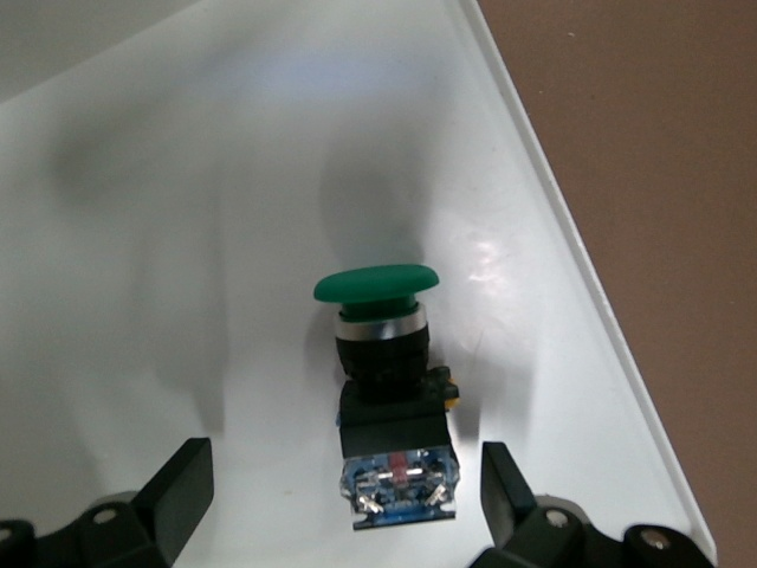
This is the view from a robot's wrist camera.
Before approaching the button at x=379, y=356, the arm must first move 0.010 m to the right and 0.041 m up.
The camera sees the button at x=379, y=356 at a depth of 0.137 m.
